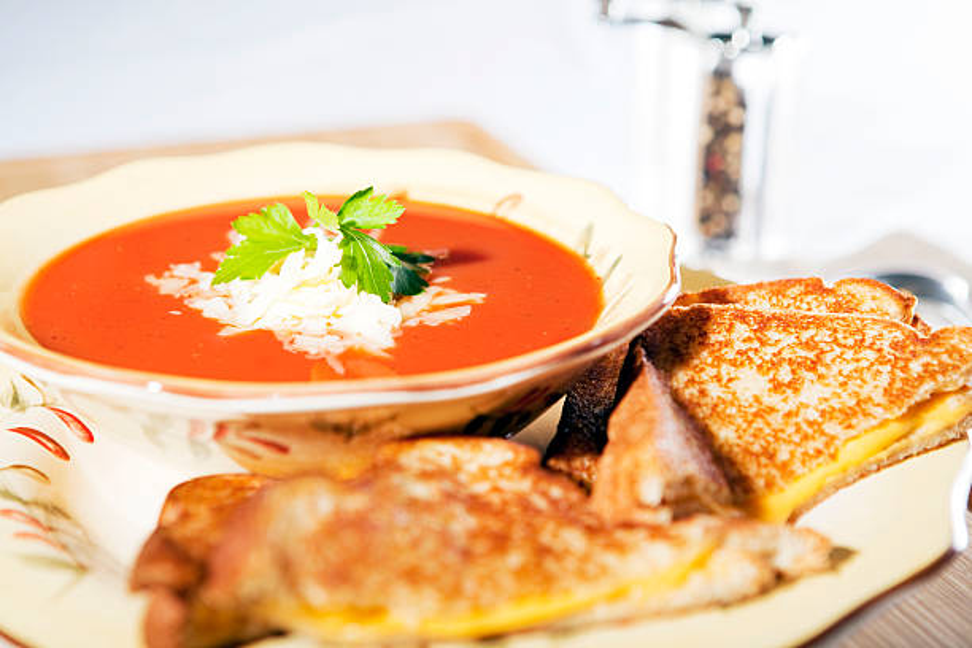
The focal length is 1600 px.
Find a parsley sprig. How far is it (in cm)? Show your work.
Position in the image: (353, 245)
Edge pixels: (227, 250), (434, 259)
Apparent span = sqrt((434 - 227)^2 + (259 - 250)^2) = 207 px
Actual span: about 5.4 cm
Distance from the camera = focal length * actual span / apparent span = 1600 * 5.4 / 207 = 41.7 cm
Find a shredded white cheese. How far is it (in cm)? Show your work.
Position in the image: (312, 304)
Edge pixels: (146, 278), (464, 316)
Apparent span = sqrt((464 - 146)^2 + (316 - 278)^2) = 320 px
Actual span: about 8.1 cm
Distance from the camera = focal length * actual span / apparent span = 1600 * 8.1 / 320 = 40.5 cm
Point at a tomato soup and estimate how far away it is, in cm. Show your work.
Position in the image: (192, 342)
Edge pixels: (21, 304), (597, 289)
Apparent span = sqrt((597 - 21)^2 + (304 - 289)^2) = 576 px
Actual span: about 15.1 cm
Distance from the camera = focal length * actual span / apparent span = 1600 * 15.1 / 576 = 41.9 cm
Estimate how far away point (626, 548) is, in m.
0.33
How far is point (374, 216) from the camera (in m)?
0.43
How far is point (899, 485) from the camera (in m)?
0.37
